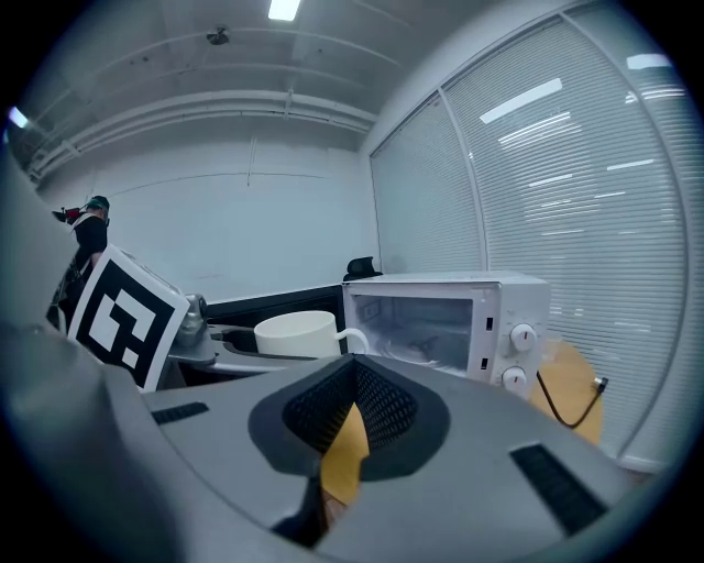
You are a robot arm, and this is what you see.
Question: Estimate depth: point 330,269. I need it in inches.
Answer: 76in.

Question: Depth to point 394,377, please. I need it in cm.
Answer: 7cm.

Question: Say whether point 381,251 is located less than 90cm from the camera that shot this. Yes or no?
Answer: No.

